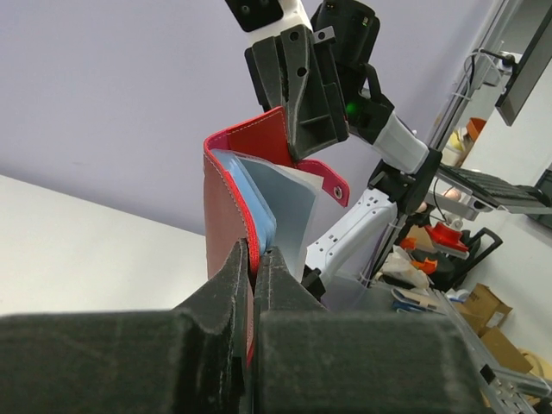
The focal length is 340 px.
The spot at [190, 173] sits 82.1 cm from the camera.
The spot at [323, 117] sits 28.6 cm from the camera.
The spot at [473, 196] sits 64.1 cm from the camera.
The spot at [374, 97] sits 40.5 cm from the camera.
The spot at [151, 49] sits 71.0 cm from the camera.
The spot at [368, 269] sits 91.8 cm from the camera.
